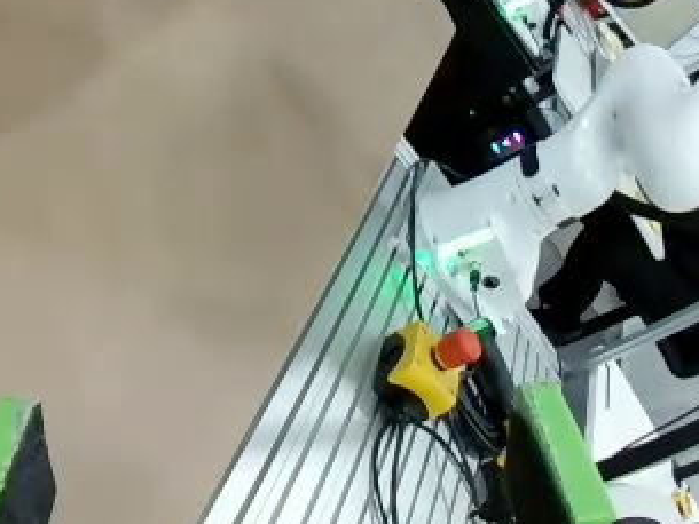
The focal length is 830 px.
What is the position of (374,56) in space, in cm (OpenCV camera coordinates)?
(2.8, -21.4, 85.0)

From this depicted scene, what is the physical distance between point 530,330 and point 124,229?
856 millimetres

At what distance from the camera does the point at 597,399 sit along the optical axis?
126.0 cm

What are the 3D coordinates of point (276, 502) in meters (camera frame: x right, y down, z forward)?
(-0.057, 0.199, 0.666)

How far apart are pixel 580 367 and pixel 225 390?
960 millimetres

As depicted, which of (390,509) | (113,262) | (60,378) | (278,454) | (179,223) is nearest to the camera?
(60,378)

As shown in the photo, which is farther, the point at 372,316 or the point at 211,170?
the point at 372,316

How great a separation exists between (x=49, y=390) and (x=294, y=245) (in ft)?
0.816

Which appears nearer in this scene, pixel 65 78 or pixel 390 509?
pixel 65 78

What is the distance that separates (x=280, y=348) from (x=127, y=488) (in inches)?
6.43

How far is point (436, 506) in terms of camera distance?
2.793 ft

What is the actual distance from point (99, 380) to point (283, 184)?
0.252 m

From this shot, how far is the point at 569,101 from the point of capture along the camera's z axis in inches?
82.77

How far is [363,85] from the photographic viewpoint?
79.4 cm

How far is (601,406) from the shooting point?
4.136 ft

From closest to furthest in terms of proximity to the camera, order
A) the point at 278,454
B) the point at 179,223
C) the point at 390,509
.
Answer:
the point at 179,223 < the point at 278,454 < the point at 390,509

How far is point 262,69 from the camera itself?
2.138ft

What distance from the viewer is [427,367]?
2.788 ft

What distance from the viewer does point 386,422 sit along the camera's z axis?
0.842 metres

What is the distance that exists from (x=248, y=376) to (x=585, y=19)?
2451 mm

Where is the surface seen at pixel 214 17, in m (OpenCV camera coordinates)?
(-0.104, -0.191, 0.625)

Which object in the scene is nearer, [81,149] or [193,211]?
[81,149]

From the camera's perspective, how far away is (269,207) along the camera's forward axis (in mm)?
578
